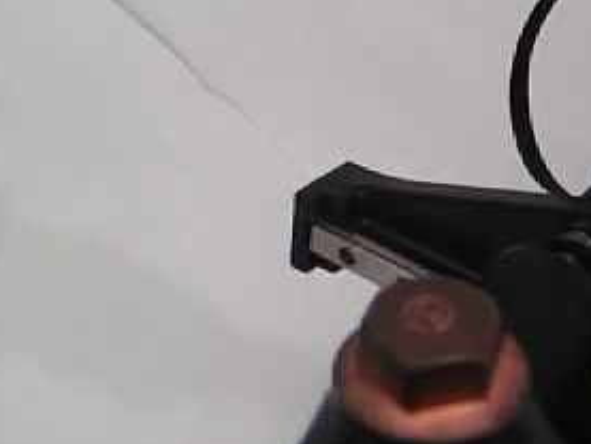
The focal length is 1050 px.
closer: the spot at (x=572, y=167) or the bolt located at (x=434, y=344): bolt located at (x=434, y=344)
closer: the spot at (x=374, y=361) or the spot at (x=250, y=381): spot at (x=374, y=361)
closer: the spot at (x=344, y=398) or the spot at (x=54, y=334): spot at (x=344, y=398)
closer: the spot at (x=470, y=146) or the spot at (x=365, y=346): spot at (x=365, y=346)
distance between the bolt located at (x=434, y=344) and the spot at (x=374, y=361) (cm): 0.6
